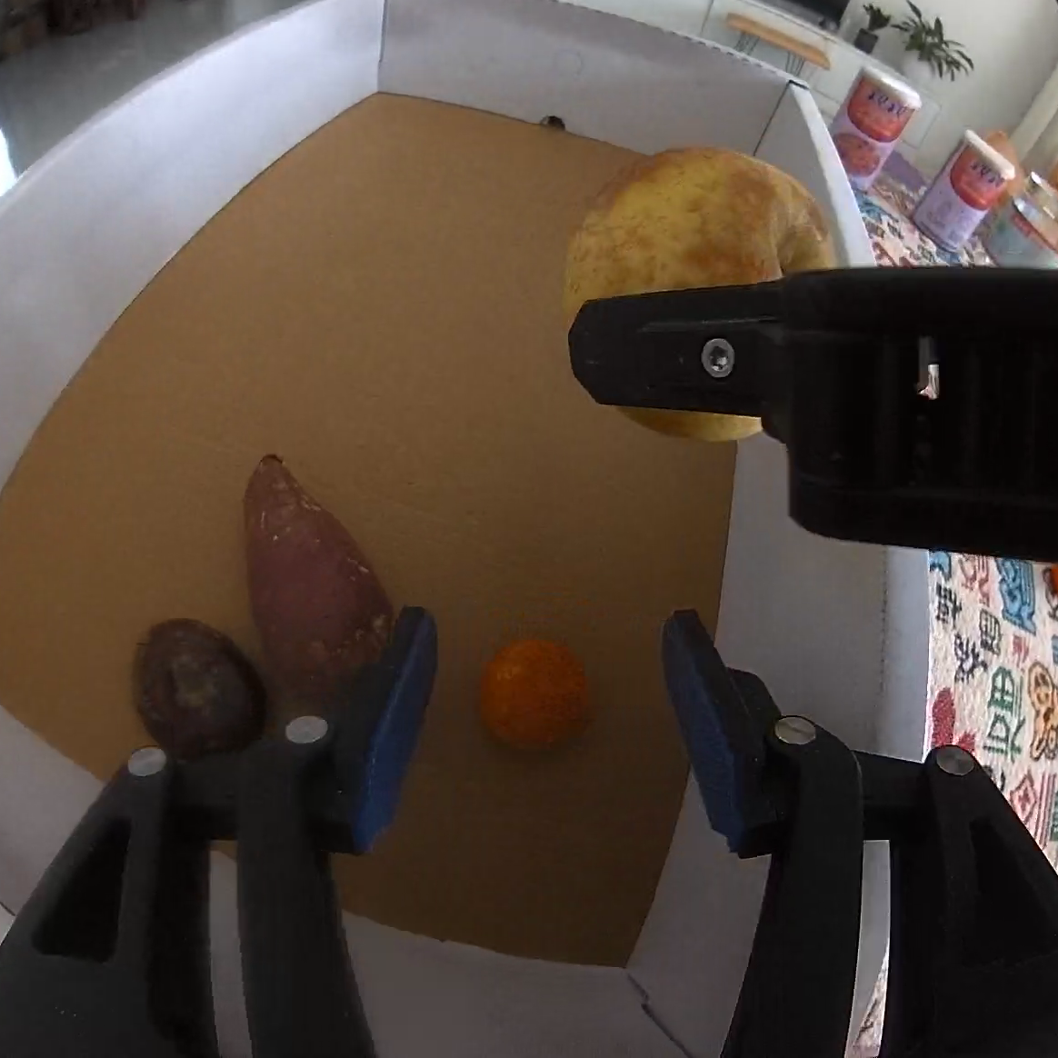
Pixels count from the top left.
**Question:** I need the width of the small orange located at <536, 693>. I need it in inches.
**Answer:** Approximately 1.3 in.

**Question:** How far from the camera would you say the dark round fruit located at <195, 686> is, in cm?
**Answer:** About 12.4 cm from the camera.

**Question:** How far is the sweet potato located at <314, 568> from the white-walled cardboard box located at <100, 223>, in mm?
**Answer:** 183 mm

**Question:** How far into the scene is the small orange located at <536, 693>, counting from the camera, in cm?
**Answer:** Roughly 14.9 cm from the viewpoint.

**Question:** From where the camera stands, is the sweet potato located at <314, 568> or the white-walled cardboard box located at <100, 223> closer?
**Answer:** Going with the sweet potato.

